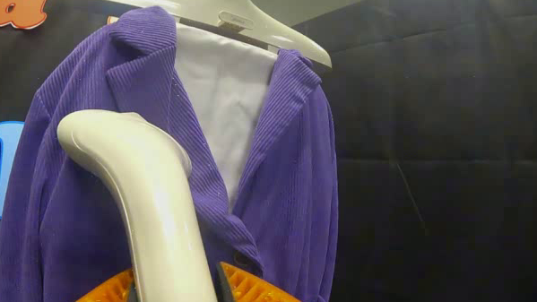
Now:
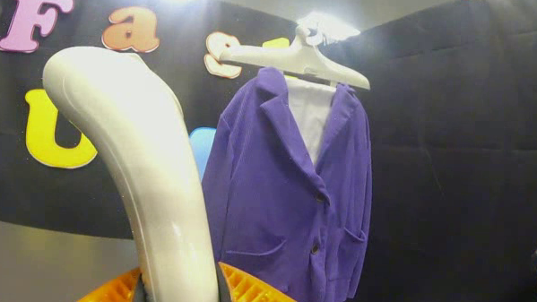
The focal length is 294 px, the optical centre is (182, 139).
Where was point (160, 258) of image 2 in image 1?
moved
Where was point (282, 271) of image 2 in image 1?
out of view
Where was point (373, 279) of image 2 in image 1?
out of view
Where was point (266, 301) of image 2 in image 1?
on the gripper
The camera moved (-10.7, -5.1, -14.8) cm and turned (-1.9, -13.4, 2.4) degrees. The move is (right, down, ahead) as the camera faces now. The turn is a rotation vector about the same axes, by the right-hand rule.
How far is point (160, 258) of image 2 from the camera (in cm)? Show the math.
In image 1: it moved, so can't triangulate
Depth by eye ≈ 10.8 cm
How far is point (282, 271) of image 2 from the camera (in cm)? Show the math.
In image 1: out of view, so can't triangulate
Depth by eye ≈ 37.3 cm
